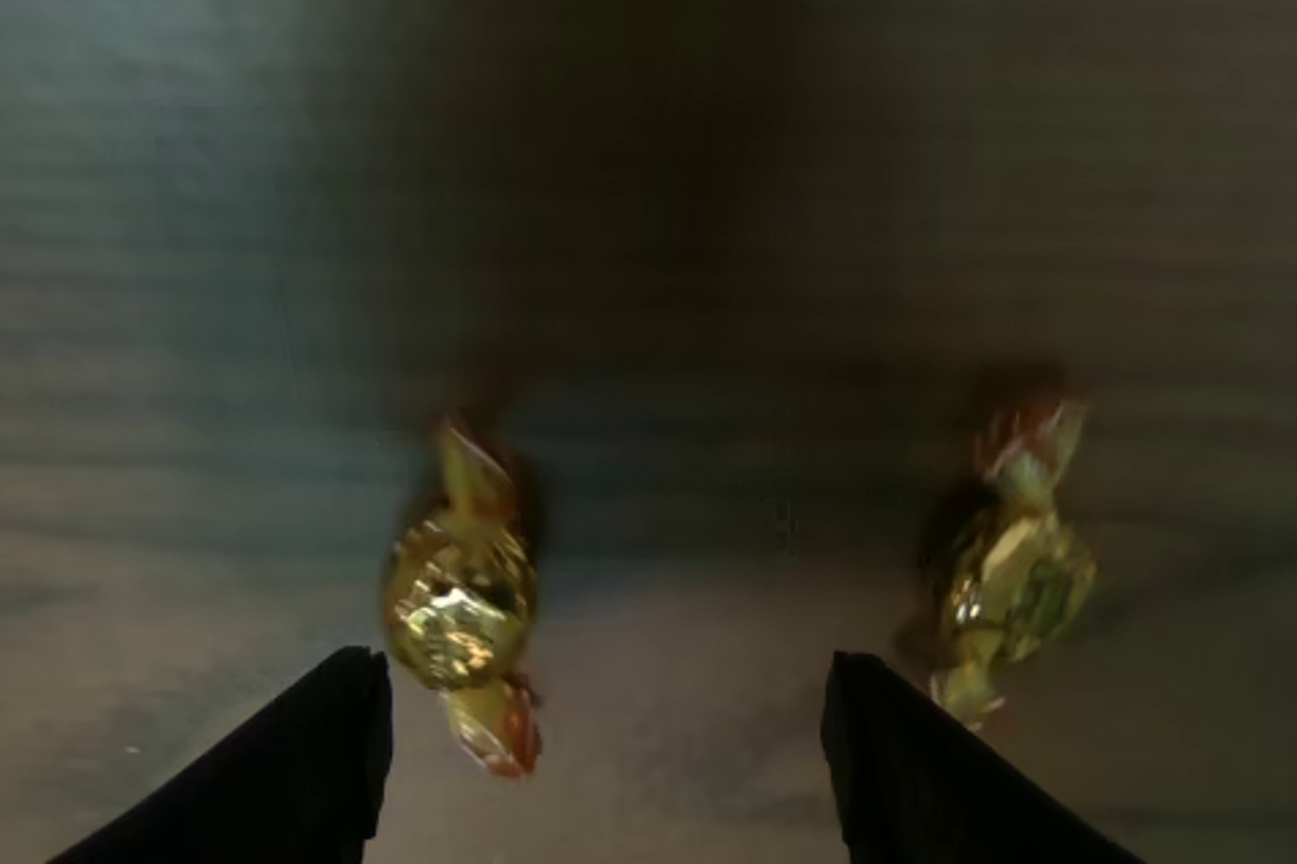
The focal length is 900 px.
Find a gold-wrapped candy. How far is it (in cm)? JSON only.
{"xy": [456, 587], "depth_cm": 11.3}
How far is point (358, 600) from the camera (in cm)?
12.8
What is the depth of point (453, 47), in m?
0.10
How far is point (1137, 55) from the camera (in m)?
0.11
